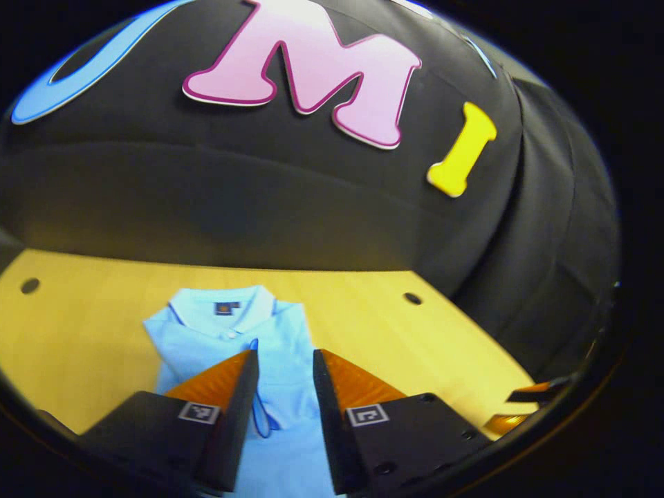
1. Can you measure the light blue shirt at 224,332 to the black cloth wall at 262,207?
about 21.0 cm
2. the black cloth wall at 262,207 further than 16 cm from cam
yep
3. How far are the surface at 451,234 and the surface at 334,307 from each other?
about 44.0 cm
